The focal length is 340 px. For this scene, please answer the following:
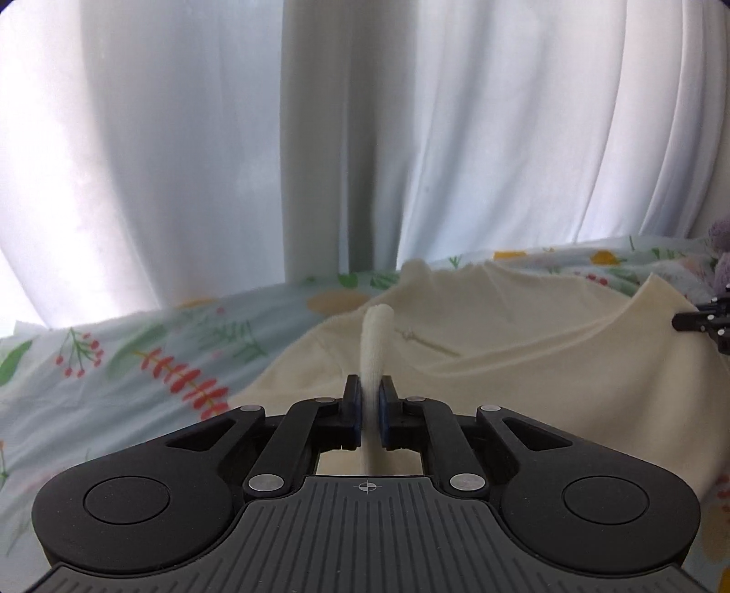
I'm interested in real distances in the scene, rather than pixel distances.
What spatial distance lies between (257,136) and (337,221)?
0.131 meters

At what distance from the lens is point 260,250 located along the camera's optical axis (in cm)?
36.2

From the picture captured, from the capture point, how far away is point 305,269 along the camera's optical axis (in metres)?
0.387

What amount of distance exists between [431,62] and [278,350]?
329mm

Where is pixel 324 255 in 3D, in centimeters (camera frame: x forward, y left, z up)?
(38.7, 4.7, 5.4)

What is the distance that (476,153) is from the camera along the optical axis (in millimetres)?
375

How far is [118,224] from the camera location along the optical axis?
11.46 inches

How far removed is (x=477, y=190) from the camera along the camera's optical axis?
41.2 cm

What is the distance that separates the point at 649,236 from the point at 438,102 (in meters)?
0.519

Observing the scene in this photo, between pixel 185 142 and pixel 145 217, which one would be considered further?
pixel 145 217

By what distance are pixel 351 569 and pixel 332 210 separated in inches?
13.58

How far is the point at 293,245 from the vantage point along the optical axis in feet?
1.178

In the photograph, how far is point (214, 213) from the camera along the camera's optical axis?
0.320m

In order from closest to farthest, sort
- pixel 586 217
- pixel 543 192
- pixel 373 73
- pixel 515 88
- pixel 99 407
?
1. pixel 99 407
2. pixel 373 73
3. pixel 515 88
4. pixel 543 192
5. pixel 586 217

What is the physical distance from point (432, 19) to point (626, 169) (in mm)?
412

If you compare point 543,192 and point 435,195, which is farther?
point 543,192

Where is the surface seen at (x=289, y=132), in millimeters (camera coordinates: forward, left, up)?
(272, 68, 151)

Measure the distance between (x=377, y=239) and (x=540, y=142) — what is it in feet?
0.868

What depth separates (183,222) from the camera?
0.313 meters

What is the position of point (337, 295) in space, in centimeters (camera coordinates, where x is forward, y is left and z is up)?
(36.4, 3.0, 0.7)

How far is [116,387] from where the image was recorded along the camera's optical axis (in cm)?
25.4

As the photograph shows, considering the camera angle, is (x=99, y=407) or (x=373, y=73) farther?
(x=373, y=73)

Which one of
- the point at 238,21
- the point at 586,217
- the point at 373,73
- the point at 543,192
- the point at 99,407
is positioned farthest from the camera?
the point at 586,217
